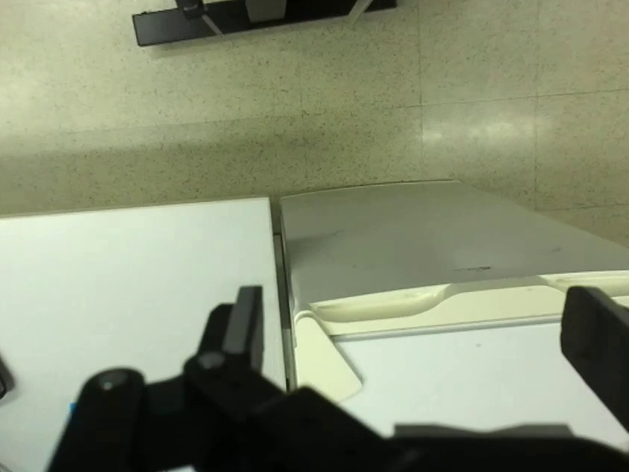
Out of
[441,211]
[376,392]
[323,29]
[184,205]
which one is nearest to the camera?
[376,392]

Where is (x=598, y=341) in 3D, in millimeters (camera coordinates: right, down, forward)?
(73, 27, 141)

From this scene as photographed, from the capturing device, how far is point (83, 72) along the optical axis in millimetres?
1381

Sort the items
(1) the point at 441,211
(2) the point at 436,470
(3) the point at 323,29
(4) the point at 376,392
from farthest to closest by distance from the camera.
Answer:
(3) the point at 323,29, (1) the point at 441,211, (4) the point at 376,392, (2) the point at 436,470

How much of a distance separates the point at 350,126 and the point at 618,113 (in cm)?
71.4

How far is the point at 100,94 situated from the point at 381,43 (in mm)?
722

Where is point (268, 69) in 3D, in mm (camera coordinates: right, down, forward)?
(-117, -422, 1394)

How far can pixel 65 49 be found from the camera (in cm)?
136.7

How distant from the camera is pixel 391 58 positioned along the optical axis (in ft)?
4.587

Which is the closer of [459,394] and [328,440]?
[328,440]

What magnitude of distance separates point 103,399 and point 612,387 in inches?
4.66

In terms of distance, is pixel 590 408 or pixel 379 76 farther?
pixel 379 76

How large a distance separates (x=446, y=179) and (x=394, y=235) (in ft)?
2.047

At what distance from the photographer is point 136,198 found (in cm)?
145.3

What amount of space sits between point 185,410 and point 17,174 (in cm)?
153.3

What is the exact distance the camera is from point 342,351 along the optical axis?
643 millimetres

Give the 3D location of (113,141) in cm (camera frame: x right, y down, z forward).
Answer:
(-52.1, -24.6, 142.0)

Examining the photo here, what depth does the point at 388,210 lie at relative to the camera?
3.703ft

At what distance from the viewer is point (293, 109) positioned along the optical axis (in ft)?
4.650

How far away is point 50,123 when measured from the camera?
1.405m

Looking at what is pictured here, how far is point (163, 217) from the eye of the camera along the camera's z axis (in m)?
0.743

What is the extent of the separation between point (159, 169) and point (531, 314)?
1.069 metres

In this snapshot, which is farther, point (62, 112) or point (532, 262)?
point (62, 112)
